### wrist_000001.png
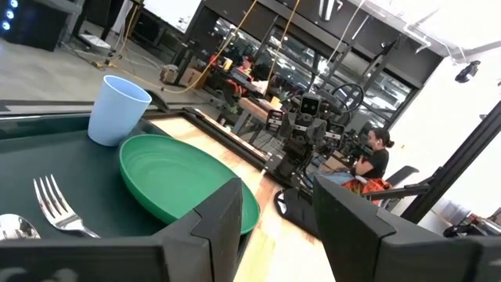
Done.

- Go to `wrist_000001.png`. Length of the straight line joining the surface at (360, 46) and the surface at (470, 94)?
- roughly 1.85 metres
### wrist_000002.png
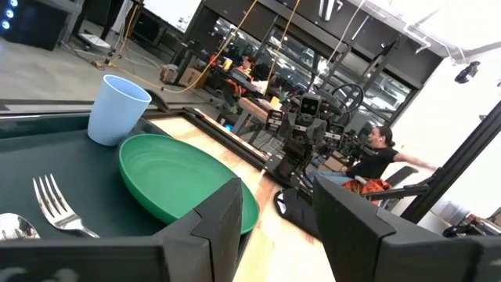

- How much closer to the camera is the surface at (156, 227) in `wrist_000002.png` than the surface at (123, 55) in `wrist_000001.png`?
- 3.66 metres
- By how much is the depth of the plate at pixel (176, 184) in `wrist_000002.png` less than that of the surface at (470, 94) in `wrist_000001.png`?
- 3.47 metres
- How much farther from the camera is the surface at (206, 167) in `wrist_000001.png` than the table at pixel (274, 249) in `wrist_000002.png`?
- 0.09 metres
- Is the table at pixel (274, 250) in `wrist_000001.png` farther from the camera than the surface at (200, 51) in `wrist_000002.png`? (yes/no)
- no
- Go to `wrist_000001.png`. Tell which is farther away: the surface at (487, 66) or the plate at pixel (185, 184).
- the surface at (487, 66)
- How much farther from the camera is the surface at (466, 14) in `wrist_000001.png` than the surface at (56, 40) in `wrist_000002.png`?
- 0.95 metres
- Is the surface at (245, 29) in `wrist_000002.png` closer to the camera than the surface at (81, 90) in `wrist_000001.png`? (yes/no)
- no
